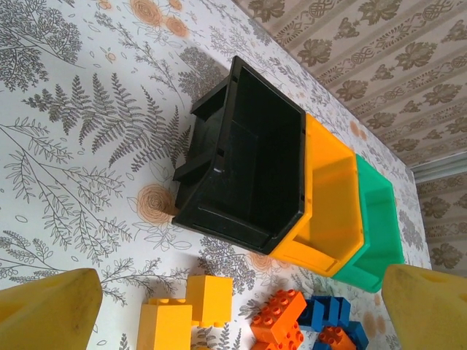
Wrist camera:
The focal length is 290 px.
Moving sideways at a steady speed, the blue brick at (310, 320) would exit the picture slowest by heading which way, left or right? Return JSON. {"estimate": "left"}
For the slowest grab of the blue brick at (310, 320), should the gripper parked at the left or right edge of the picture be used? Return JSON. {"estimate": "left"}
